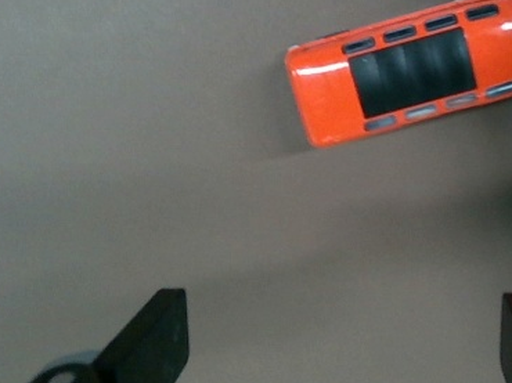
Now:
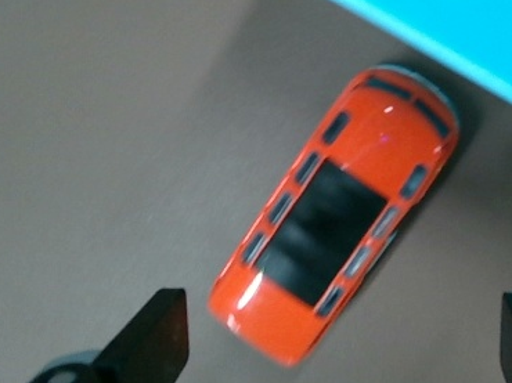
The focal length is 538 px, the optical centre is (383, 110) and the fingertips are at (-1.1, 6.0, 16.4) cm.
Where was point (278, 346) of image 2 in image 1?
[317, 121]
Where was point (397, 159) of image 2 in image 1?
[504, 66]
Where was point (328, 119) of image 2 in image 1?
[478, 2]
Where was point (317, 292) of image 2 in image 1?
[377, 110]
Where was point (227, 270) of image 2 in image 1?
[319, 44]
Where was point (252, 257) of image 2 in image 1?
[351, 52]
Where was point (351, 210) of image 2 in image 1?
[449, 74]
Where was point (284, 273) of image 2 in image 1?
[367, 80]
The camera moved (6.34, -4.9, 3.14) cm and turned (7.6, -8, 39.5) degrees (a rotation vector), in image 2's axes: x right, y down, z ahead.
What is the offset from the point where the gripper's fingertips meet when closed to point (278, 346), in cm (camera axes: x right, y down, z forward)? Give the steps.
Match in image 1: (317, 121)
Lens distortion: small
Without the rotation = (317, 121) rotated by (-7.6, 8, -39.5) degrees = (432, 202)
Disparity in x = 432 - 278 = 154 px
Pixels from centre = 432 - 383 = 49 px
Depth = (focal length * move right - pixels from centre * move ahead) / disparity = (538 * 6.34 - 49 * 3.14) / 154 = (3410.92 - 153.86) / 154 = 3257.06 / 154 = 21.1 cm
Right of the camera = (x - centre x) * depth / focal length = (278 - 383) * 21.1 / 538 = -4.1 cm
Down from the camera = (y - centre y) * depth / focal length = (346 - 110) * 21.1 / 538 = 9.3 cm
Offset = (right, down, depth) - fingertips = (-4.1, 9.3, 21.1) - (-1.1, 6.0, 16.4) = (-3.0, 3.3, 4.7) cm
Between the fingers? no
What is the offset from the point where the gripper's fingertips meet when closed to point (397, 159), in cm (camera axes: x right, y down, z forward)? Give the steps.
Match in image 1: (504, 66)
Lens distortion: small
Without the rotation = (504, 66) rotated by (-7.6, 8, -39.5) degrees = (544, 38)
Disparity in x = 544 - 397 = 147 px
Pixels from centre = 544 - 383 = 161 px
Depth = (focal length * move right - pixels from centre * move ahead) / disparity = (538 * 6.34 - 161 * 3.14) / 147 = (3410.92 - 505.54) / 147 = 2905.38 / 147 = 19.8 cm
Right of the camera = (x - centre x) * depth / focal length = (397 - 383) * 19.8 / 538 = 0.5 cm
Down from the camera = (y - centre y) * depth / focal length = (159 - 110) * 19.8 / 538 = 1.8 cm
Offset = (right, down, depth) - fingertips = (0.5, 1.8, 19.8) - (-1.1, 6.0, 16.4) = (1.6, -4.2, 3.4) cm
Between the fingers? no
